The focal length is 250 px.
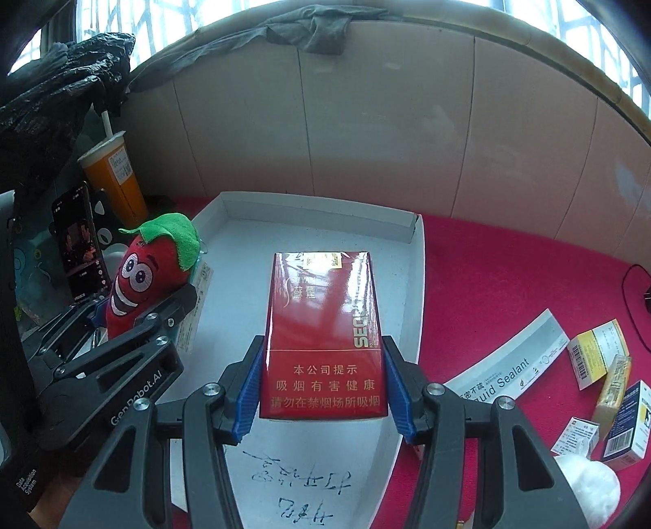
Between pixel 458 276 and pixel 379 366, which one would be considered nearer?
pixel 379 366

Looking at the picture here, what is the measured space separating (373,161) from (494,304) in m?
0.22

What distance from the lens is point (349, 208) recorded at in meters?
0.27

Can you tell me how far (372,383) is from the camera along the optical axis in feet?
0.31

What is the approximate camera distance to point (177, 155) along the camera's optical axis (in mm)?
334

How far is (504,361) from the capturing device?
0.14 m

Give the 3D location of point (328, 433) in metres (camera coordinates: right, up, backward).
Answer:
(0.004, -0.111, -0.152)

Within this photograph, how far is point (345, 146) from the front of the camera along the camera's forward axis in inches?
11.06

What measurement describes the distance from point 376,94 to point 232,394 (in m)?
0.30

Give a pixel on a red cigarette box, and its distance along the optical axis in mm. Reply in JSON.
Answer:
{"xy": [324, 334], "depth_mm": 108}

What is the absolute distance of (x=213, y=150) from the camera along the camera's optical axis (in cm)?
32.1

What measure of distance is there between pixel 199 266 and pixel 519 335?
0.26 meters

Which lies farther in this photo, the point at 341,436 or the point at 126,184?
the point at 126,184

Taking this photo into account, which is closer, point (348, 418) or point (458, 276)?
point (348, 418)

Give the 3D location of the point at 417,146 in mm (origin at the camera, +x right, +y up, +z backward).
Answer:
(114, 156, -257)

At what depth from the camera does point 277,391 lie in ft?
0.31

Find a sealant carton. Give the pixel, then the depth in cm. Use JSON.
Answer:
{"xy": [509, 370], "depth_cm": 14.0}

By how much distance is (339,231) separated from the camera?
0.958 ft

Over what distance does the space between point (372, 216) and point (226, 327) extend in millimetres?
190
